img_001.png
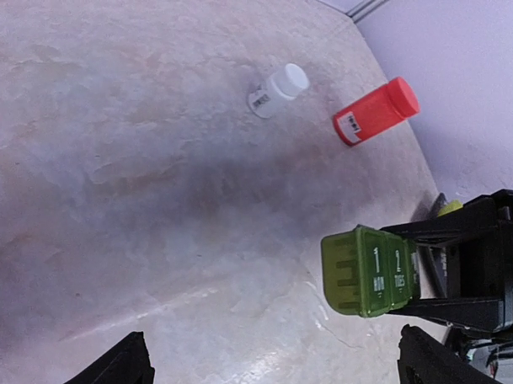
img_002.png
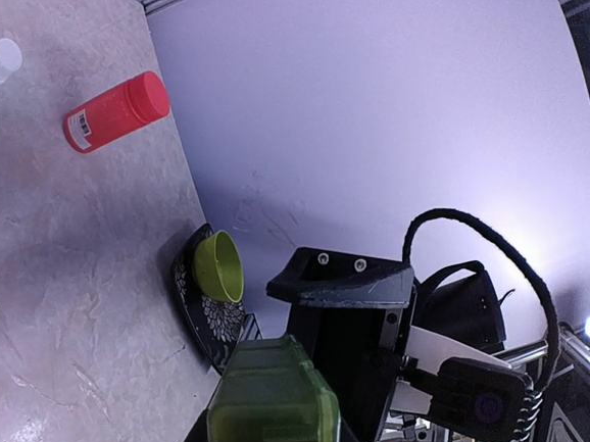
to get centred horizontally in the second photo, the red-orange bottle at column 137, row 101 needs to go right.
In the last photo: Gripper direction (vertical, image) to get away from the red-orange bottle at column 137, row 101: down.
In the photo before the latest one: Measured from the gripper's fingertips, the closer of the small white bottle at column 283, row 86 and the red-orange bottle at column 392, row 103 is the small white bottle.
